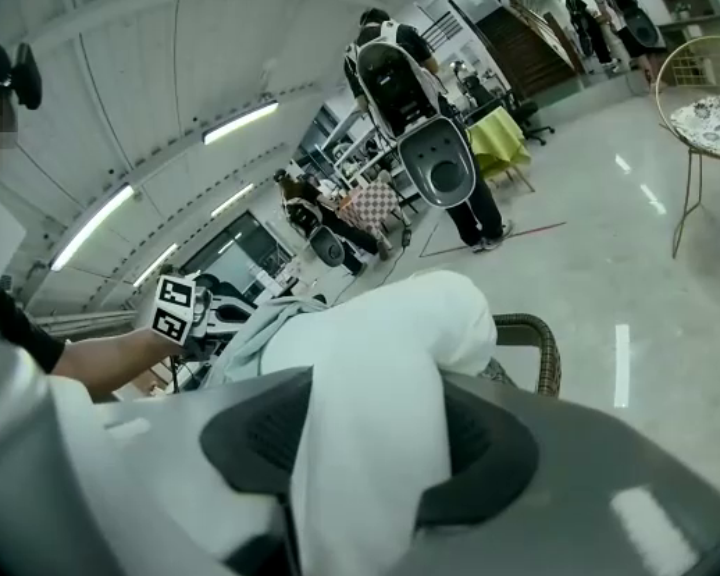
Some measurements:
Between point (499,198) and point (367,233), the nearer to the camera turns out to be point (499,198).
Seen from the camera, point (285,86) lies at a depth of 239 cm.
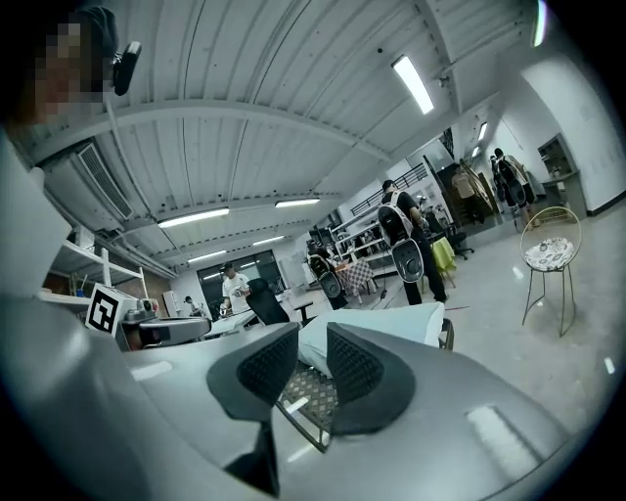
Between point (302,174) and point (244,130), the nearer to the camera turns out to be point (244,130).
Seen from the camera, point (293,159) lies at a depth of 240 cm.
